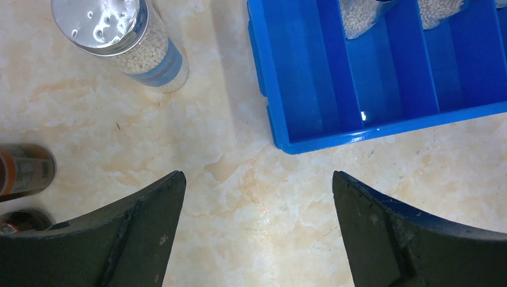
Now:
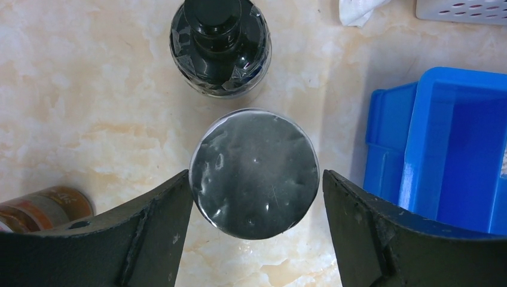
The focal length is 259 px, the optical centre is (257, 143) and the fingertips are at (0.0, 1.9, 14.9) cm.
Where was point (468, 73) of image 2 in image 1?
out of view
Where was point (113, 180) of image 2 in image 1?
[63, 129]
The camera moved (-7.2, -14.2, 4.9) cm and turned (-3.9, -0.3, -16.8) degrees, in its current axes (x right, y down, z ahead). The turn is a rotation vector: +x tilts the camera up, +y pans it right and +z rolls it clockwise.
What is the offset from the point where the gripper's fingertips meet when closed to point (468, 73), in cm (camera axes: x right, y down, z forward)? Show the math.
Match in image 1: out of view, so can't triangulate
Estimated depth ~ 17.6 cm
Right of the camera ~ 14.5 cm
Down from the camera ~ -4.8 cm
Offset = (right, down, depth) - fingertips = (14.5, -4.8, 17.6) - (0.0, 1.9, 14.9) = (14.5, -6.7, 2.7) cm
Would closing now pinch that exact spot? no
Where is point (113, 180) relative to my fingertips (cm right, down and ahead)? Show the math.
Match in image 1: (63, 129)
Lens distortion: small
Without the rotation = (63, 129) rotated by (3.9, 0.3, 16.8) degrees = (78, 56)
Shift in y = 56 - 180 = -124 px
Pixels from centre = 56 - 143 = -87 px
Depth = (focal length * move down - pixels from centre * move ahead) / shift = (259 * (-14.2) - (-87) * 4.9) / (-124) = (-3677.8 - (-426.3)) / (-124) = -3251.5 / (-124) = 26.2 cm
Right of the camera = (x - centre x) * depth / focal length = (113 - 257) * 26.2 / 259 = -14.6 cm
Down from the camera = (y - centre y) * depth / focal length = (180 - 143) * 26.2 / 259 = 3.7 cm
Offset = (right, down, depth) - fingertips = (-14.6, 3.7, 26.2) - (0.0, 1.9, 14.9) = (-14.6, 1.8, 11.3) cm
Would closing now pinch that exact spot? no
